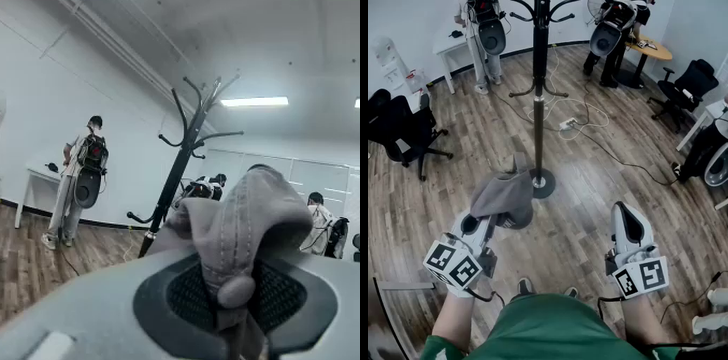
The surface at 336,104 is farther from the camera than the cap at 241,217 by 1.89 metres.
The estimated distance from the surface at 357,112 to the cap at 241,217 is 3.92 metres.
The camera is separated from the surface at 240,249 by 0.08 metres.
